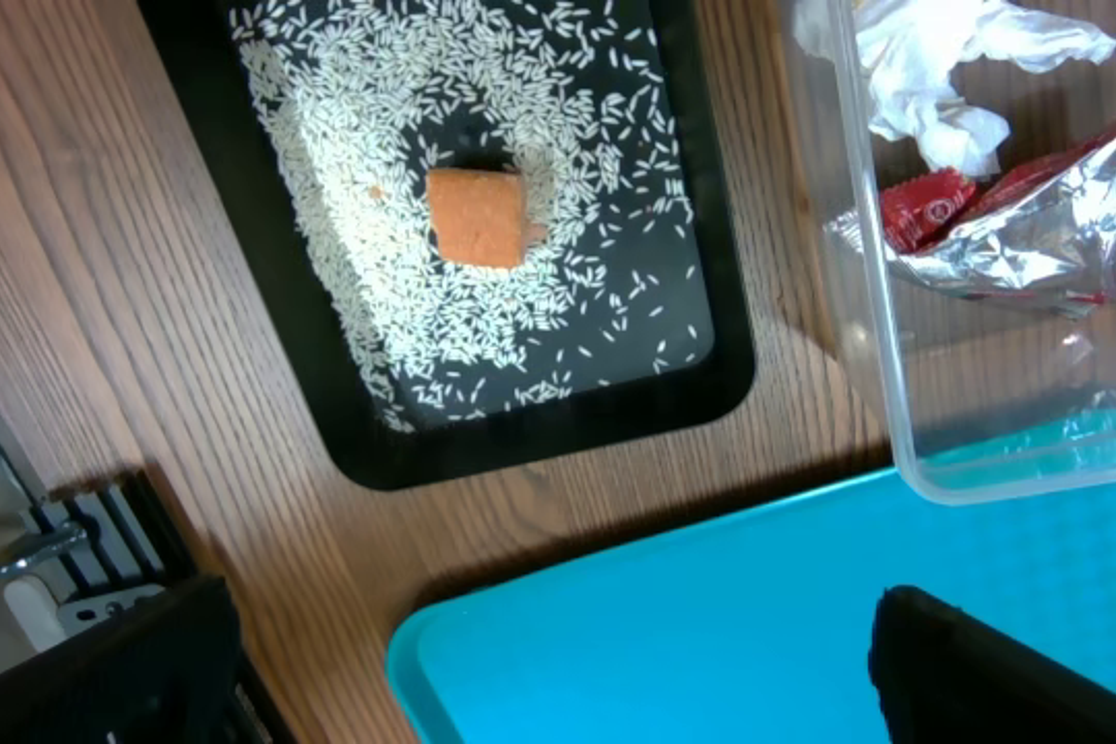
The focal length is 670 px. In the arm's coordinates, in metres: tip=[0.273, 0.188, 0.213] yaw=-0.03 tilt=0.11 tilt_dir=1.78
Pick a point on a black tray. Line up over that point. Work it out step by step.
Black tray: at (647, 406)
Where the gripper would land: (568, 285)
Gap right in the picture: about 0.038 m
Gap up in the picture: about -0.053 m
Picture right, in the arm's axes = (cos(yaw), sin(yaw)) = (cos(-0.03), sin(-0.03)) = (1.000, -0.030)
Picture up, in the arm's axes = (-sin(yaw), cos(yaw)) = (0.030, 1.000)
Move = gap right * picture right + gap up * picture up = 0.038 * (1.000, -0.030) + (-0.053) * (0.030, 1.000) = (0.036, -0.054) m
New position = tip + move = (0.273, 0.188) + (0.036, -0.054) = (0.309, 0.134) m
Length of the move = sqrt(0.036^2 + (-0.054)^2) = 0.065 m
Lined up before moving (within 0.02 m)? 0.065 >= 0.02, so no
